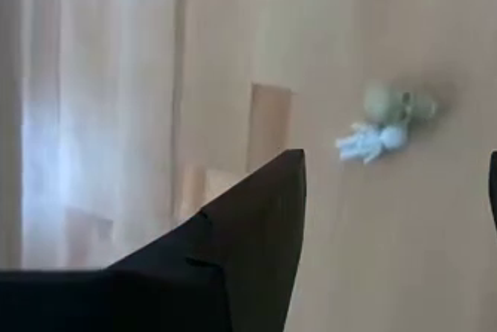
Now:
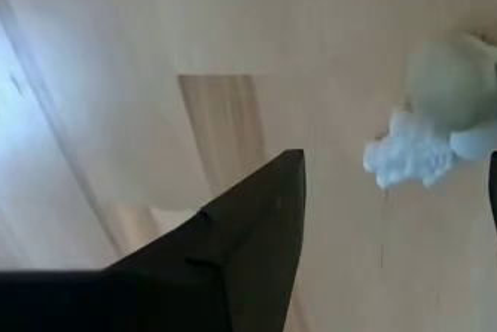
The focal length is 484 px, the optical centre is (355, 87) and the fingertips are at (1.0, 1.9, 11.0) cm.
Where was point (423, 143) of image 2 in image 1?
[367, 135]
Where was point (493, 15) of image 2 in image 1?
[411, 72]
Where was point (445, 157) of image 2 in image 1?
[377, 145]
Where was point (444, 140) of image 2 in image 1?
[378, 135]
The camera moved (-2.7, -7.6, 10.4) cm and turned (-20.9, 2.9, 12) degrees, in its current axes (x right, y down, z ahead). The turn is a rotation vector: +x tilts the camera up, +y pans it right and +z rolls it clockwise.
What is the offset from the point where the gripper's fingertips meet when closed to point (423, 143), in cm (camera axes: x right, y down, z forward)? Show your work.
Same point in image 1: (367, 135)
Lens distortion: small
Without the rotation = (367, 135) rotated by (20.9, -2.9, -12) degrees = (333, -45)
Parallax in y = -45 - 143 = -188 px
Pixels from centre = -45 - 87 = -132 px
Depth = (focal length * move down - pixels from centre * move ahead) / parallax = (484 * (-7.6) - (-132) * 10.4) / (-188) = (-3678.4 - (-1372.8)) / (-188) = -2305.6 / (-188) = 12.3 cm
Right of the camera = (x - centre x) * depth / focal length = (423 - 355) * 12.3 / 484 = 1.7 cm
Down from the camera = (y - centre y) * depth / focal length = (143 - 87) * 12.3 / 484 = 1.4 cm
From the fingertips = (right, down, depth) - fingertips = (1.7, 1.4, 12.3) - (1.0, 1.9, 11.0) = (0.7, -0.5, 1.3) cm
If I closed now, would that point be between the fingertips? maybe
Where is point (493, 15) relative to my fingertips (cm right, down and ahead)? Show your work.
Same point in image 1: (411, 72)
Lens distortion: small
Without the rotation = (411, 72) rotated by (20.9, -2.9, -12) degrees = (366, -123)
Parallax in y = -123 - 15 = -138 px
Pixels from centre = -123 - 87 = -210 px
Depth = (focal length * move down - pixels from centre * move ahead) / parallax = (484 * (-7.6) - (-210) * 10.4) / (-138) = (-3678.4 - (-2184)) / (-138) = -1494.4 / (-138) = 10.8 cm
Right of the camera = (x - centre x) * depth / focal length = (493 - 355) * 10.8 / 484 = 3.1 cm
Down from the camera = (y - centre y) * depth / focal length = (15 - 87) * 10.8 / 484 = -1.6 cm
From the fingertips = (right, down, depth) - fingertips = (3.1, -1.6, 10.8) - (1.0, 1.9, 11.0) = (2.1, -3.5, -0.2) cm
If I closed now, would that point be between the fingertips? no
